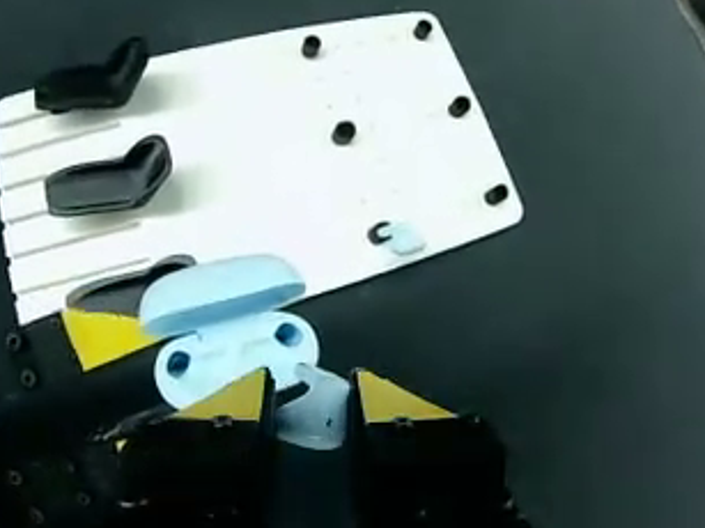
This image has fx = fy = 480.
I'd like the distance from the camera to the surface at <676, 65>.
391 mm.

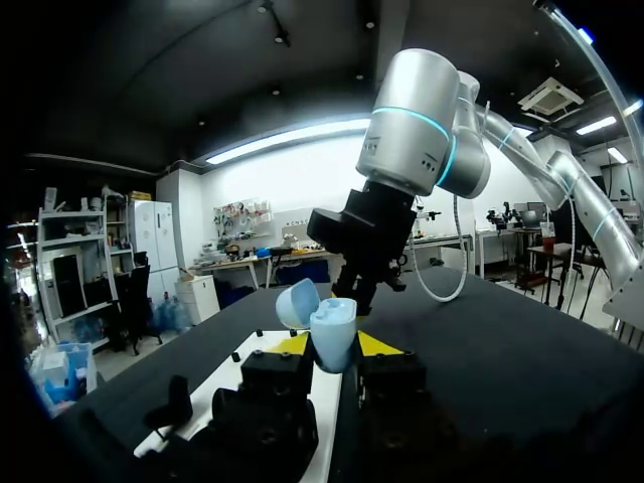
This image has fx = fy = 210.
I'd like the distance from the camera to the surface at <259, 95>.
2413 mm.

